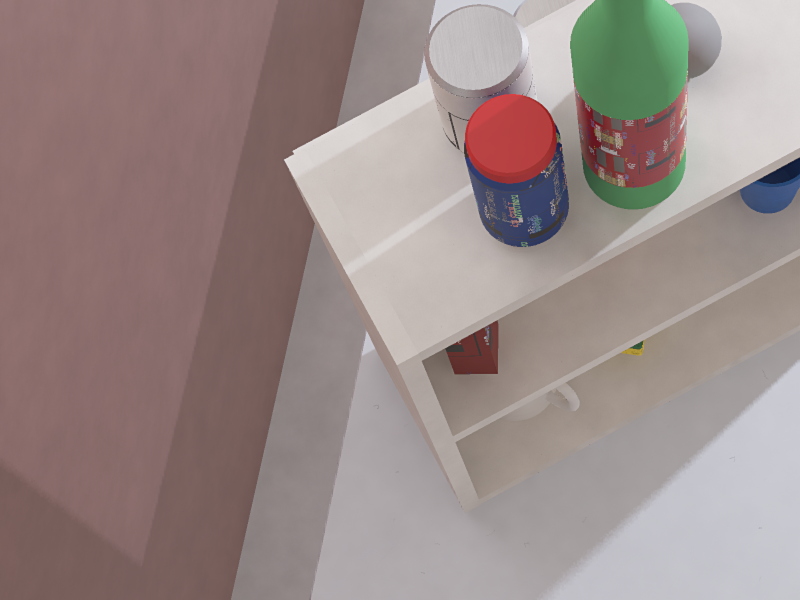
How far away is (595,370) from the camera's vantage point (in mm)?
1727

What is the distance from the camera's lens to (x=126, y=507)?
1914 millimetres

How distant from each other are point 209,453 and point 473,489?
61.3 centimetres

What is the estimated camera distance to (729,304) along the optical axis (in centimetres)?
173.1

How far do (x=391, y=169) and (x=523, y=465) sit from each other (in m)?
0.46

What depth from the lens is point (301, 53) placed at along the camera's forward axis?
92.94 inches

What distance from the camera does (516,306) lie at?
51.20 inches

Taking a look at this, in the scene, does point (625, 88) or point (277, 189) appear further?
point (277, 189)

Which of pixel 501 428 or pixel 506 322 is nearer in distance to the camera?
pixel 506 322

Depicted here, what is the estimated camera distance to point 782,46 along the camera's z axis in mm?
1330

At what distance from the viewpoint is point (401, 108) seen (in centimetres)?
135.7

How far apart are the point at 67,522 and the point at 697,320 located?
2.139ft

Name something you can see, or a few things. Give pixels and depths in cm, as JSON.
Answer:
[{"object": "can", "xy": [476, 63], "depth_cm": 123.7}]

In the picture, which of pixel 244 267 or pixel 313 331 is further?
pixel 313 331

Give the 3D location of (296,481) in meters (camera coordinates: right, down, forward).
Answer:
(-0.142, 0.248, 2.420)

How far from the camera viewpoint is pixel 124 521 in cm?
191.4

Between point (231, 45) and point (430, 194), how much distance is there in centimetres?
79.4

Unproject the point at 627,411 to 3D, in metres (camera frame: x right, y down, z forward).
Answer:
(0.220, 0.108, 1.708)
